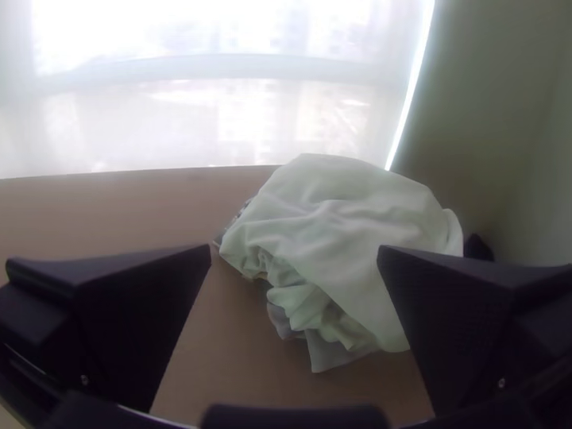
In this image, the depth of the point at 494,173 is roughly 1.031 m.
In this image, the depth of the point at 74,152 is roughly 0.688 m.
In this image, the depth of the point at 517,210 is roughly 1.117 m.
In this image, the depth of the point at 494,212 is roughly 1.257 m.
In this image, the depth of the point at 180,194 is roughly 0.487 m.
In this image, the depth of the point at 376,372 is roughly 0.277 m.
